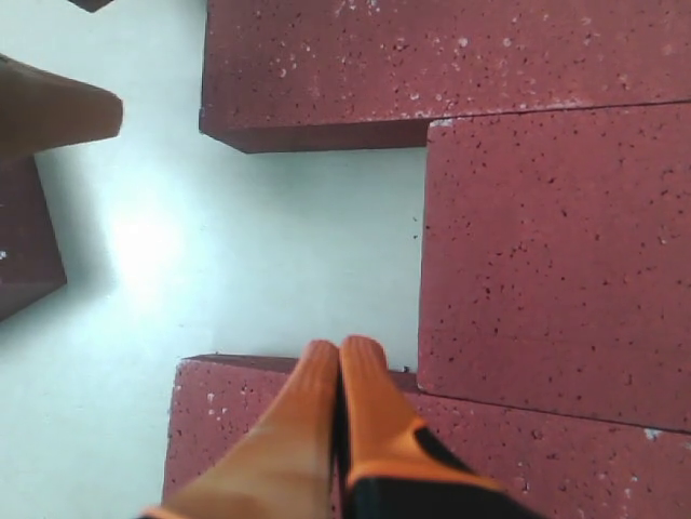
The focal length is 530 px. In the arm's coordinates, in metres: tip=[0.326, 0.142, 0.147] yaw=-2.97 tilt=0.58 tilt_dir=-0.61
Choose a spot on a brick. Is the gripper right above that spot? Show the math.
Brick: at (306, 75)
Spot straight below the gripper: (449, 324)
Gap right in the image ≈ -0.078 m
Gap up in the image ≈ 0.120 m
Image right, in the arm's axes = (cos(yaw), sin(yaw)) = (cos(-2.97), sin(-2.97)) = (-0.985, -0.171)
Image up, in the arm's axes = (-sin(yaw), cos(yaw)) = (0.171, -0.985)
Move = gap right × image right + gap up × image up = -0.078 × (-0.985, -0.171) + 0.120 × (0.171, -0.985) = (0.097, -0.105) m
New position = tip + move = (0.326, 0.142) + (0.097, -0.105) = (0.423, 0.037) m
Distance to move = √(0.097² + (-0.105)²) = 0.143 m
Lined up (within 0.02 m)? 0.143 ≥ 0.02, so no
